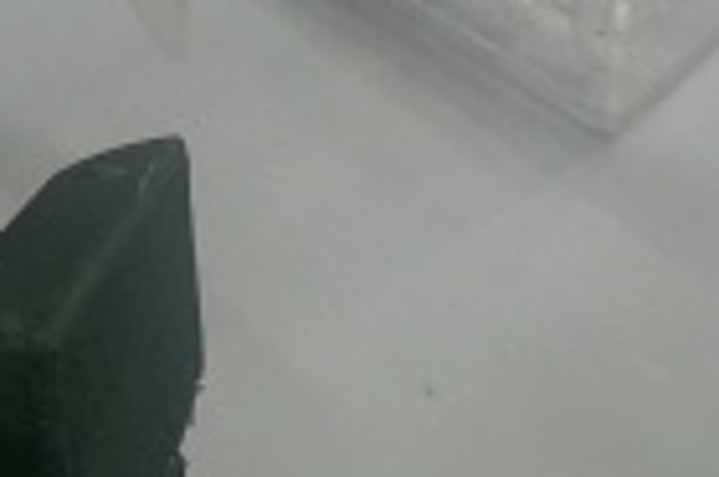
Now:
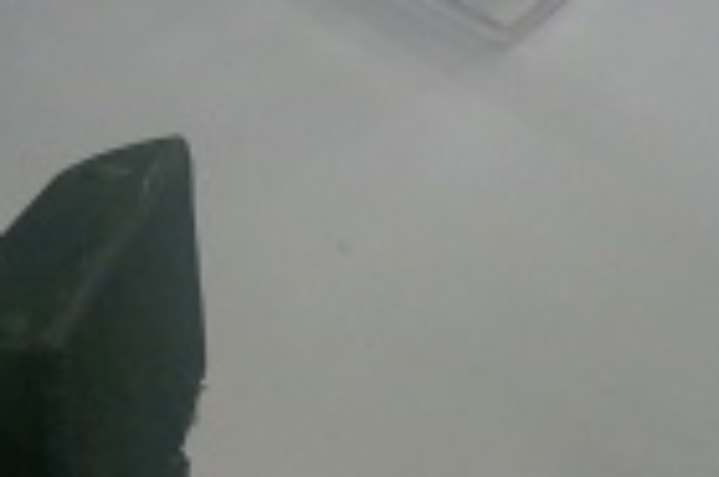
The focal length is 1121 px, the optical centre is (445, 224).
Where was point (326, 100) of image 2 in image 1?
[403, 198]
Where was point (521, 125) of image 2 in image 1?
[631, 237]
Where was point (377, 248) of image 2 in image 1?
[468, 393]
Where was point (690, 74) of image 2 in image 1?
out of view
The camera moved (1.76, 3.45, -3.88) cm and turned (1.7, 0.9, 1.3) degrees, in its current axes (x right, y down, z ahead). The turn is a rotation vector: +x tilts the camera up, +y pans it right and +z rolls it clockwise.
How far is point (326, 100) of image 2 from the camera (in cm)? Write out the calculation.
Same point in image 1: (403, 198)
Lens distortion: small
Corrected for the turn = (403, 198) rotated by (-1.7, -0.9, -1.3) degrees = (385, 232)
Parallax in y = 232 - 100 = 132 px
Pixels from centre = 232 - 224 = 8 px
Depth = (focal length · move down - pixels from centre · move ahead) / parallax = (1121 · 3.45 - 8 · (-3.88)) / 132 = (3867.45 - (-31.04)) / 132 = 3898.49 / 132 = 29.5 cm
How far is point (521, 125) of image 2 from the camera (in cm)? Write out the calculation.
Same point in image 1: (631, 237)
Lens distortion: small
Corrected for the turn = (631, 237) rotated by (-1.7, -0.9, -1.3) degrees = (614, 266)
Parallax in y = 266 - 125 = 141 px
Pixels from centre = 266 - 224 = 42 px
Depth = (focal length · move down - pixels from centre · move ahead) / parallax = (1121 · 3.45 - 42 · (-3.88)) / 141 = (3867.45 - (-162.96)) / 141 = 4030.41 / 141 = 28.6 cm
